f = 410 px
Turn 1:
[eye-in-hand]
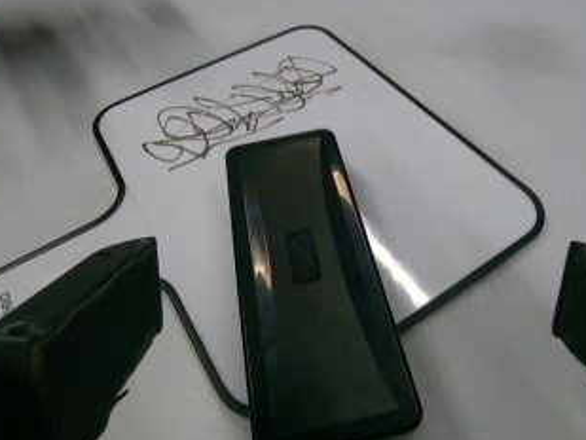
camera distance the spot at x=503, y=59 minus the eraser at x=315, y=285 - 0.108 m
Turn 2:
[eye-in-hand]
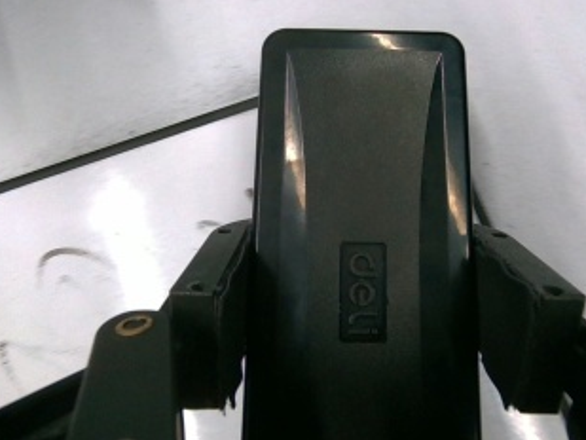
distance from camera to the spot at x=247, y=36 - 0.136 m
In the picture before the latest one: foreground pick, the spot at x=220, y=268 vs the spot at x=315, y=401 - the spot at x=315, y=401
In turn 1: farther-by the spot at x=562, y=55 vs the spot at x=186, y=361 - 0.081 m
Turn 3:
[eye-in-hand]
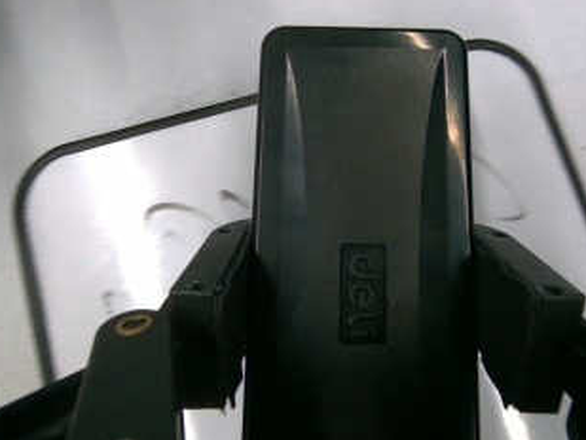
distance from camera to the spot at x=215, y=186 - 0.122 m
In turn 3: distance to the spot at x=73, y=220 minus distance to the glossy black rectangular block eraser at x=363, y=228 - 0.042 m
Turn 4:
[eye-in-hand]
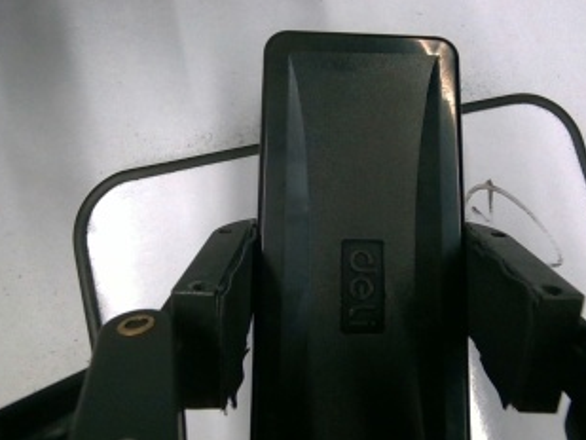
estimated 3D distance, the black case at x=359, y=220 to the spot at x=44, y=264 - 0.095 m
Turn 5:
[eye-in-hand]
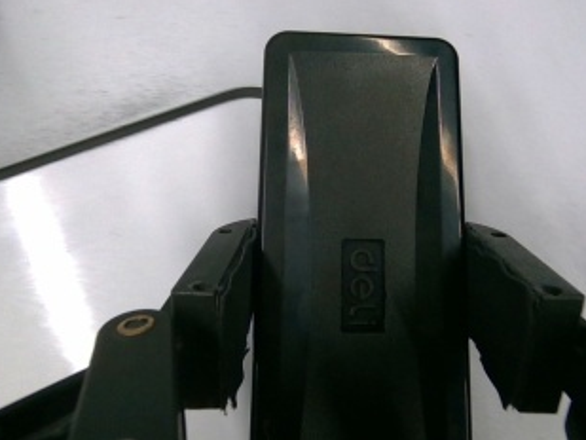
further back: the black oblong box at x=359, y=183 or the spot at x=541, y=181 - the spot at x=541, y=181
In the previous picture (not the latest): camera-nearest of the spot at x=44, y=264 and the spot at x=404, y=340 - the spot at x=404, y=340
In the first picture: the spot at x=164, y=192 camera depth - 0.211 m
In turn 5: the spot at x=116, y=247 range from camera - 0.118 m
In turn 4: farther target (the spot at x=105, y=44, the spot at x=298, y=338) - the spot at x=105, y=44
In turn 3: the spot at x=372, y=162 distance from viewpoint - 0.082 m
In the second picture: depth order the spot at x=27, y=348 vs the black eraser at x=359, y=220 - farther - the spot at x=27, y=348
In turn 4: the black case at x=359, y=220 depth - 0.084 m
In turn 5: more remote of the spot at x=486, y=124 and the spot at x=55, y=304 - the spot at x=486, y=124
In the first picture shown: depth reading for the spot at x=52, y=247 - 0.199 m
